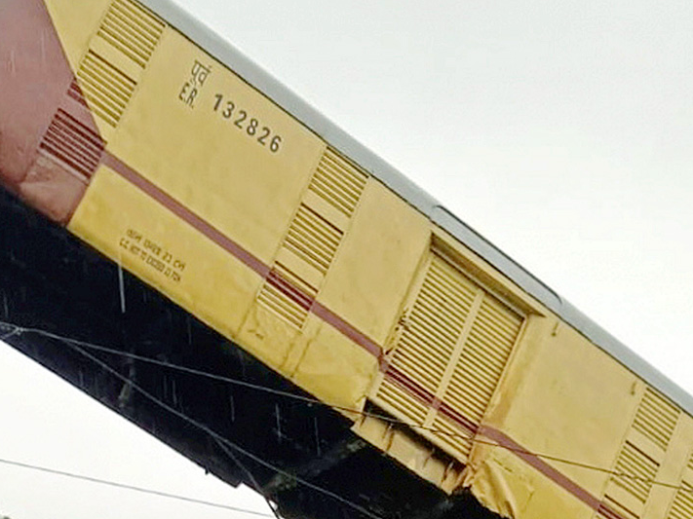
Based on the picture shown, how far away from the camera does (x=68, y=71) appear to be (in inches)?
287

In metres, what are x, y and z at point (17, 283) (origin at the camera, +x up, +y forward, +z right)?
(-0.15, 8.47, -1.97)

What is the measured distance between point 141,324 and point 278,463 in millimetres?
1463

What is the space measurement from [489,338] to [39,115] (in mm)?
2947

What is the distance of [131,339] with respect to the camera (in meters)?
8.41

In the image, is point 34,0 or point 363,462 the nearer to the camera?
point 34,0

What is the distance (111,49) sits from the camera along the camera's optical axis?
24.3ft

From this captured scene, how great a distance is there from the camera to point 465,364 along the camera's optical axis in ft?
27.3

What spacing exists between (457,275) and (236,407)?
1582mm

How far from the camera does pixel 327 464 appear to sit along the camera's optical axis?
342 inches

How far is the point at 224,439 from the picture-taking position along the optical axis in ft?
29.3

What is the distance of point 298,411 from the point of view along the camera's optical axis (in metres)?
8.21

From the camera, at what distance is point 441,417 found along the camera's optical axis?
26.9 feet

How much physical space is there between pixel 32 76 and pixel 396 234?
7.21ft

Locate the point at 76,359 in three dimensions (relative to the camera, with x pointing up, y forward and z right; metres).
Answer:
(-0.64, 9.02, -1.72)

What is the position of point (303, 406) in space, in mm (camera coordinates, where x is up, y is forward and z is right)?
(-841, 8097, -245)

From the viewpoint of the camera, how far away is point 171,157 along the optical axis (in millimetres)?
7518

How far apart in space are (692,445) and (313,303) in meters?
2.90

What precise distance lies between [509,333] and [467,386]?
16.5 inches
